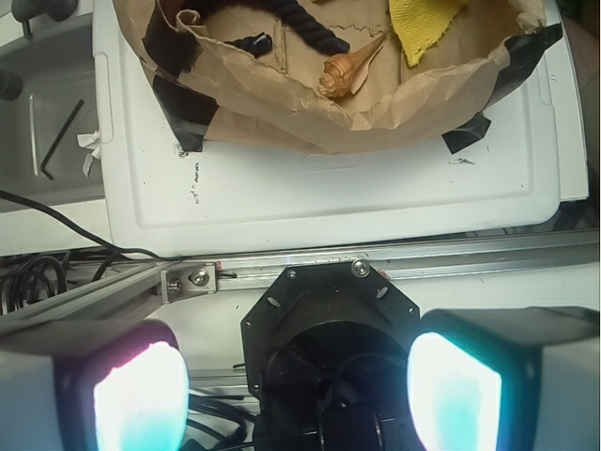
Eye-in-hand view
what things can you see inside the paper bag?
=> a seashell, a yellow cloth-like piece and a dark twisted rope
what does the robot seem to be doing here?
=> it seems to be getting ready to pick items out of a paper bag.
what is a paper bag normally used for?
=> holding or carrying things
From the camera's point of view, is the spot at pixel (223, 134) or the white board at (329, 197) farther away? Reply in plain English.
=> The white board at (329, 197) is farther.
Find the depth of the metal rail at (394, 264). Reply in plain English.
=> It's about 11.4 inches away.
